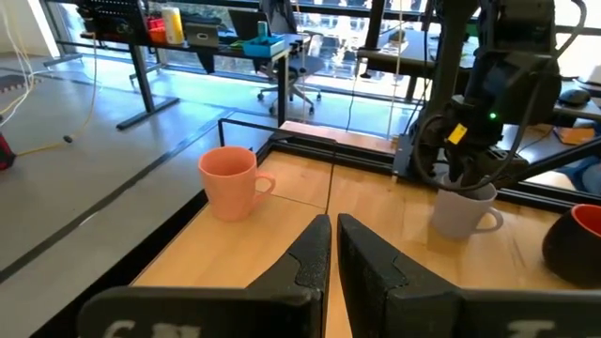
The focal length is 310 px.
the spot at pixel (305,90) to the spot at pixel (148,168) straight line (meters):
1.99
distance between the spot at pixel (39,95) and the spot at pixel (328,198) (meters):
3.87
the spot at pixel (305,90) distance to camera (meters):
3.52
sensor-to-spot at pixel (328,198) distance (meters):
0.64
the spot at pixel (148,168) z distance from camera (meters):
2.17
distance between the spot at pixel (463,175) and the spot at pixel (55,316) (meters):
0.73
